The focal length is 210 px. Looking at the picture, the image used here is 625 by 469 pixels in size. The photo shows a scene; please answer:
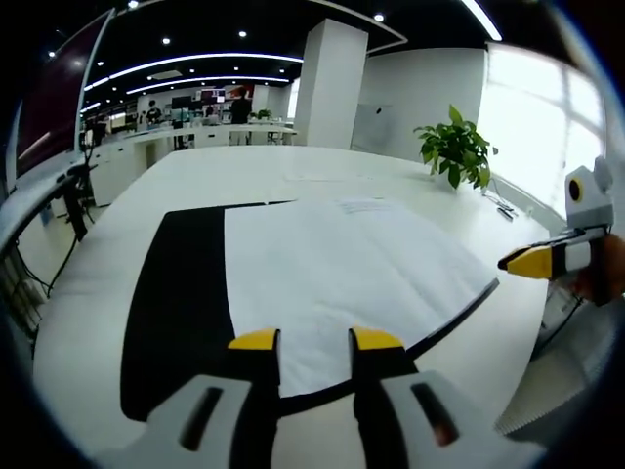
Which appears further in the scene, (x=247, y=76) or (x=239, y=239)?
(x=247, y=76)

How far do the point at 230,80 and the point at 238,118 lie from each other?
307.9cm

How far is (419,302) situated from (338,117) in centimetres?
297.3

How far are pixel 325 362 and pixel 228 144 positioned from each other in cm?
229.1

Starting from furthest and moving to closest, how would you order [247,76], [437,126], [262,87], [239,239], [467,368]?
[262,87] > [247,76] > [437,126] > [239,239] > [467,368]

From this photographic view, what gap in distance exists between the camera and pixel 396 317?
169mm

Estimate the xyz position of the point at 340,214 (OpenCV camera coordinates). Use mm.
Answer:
(41, -32, 329)

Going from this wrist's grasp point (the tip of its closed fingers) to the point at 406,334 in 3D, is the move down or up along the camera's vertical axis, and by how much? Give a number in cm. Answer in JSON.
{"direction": "down", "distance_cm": 3.0}

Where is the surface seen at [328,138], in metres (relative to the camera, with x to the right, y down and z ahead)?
(0.194, -1.370, 2.711)

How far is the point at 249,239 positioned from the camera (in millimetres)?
253

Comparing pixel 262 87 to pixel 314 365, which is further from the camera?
pixel 262 87

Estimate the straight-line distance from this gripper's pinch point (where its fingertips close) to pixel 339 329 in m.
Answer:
0.05

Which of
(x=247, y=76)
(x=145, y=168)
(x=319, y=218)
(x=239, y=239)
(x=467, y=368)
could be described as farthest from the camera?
(x=247, y=76)

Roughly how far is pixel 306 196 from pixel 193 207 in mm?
216

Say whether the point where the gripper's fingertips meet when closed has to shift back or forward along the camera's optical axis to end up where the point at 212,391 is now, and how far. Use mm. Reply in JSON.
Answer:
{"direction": "back", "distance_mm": 68}

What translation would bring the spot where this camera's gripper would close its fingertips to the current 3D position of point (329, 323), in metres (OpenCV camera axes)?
(0.009, 0.017, 0.046)

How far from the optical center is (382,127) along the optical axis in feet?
9.45

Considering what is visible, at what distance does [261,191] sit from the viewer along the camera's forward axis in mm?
402

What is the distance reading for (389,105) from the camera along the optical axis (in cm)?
268.1

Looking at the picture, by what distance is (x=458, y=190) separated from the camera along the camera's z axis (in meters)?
0.82

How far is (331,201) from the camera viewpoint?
1.206 ft

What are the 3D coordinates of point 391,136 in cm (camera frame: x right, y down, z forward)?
(117.7, -151.5, 277.4)

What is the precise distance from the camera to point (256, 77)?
5065 mm

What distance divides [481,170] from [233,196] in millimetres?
964

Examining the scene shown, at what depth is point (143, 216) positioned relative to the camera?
0.878 ft

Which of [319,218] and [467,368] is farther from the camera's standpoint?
[319,218]

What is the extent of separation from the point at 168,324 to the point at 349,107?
10.326 feet
